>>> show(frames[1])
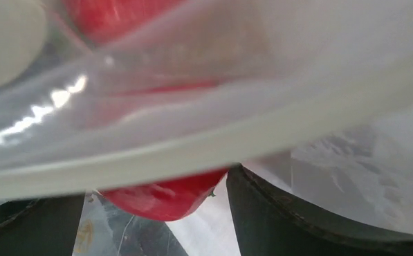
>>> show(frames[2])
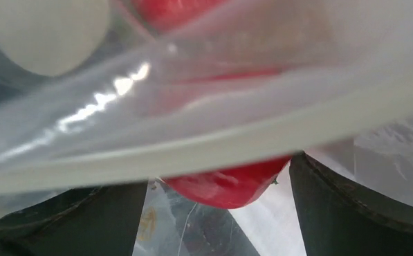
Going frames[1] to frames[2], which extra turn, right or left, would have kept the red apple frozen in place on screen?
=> right
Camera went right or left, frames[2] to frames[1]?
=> right
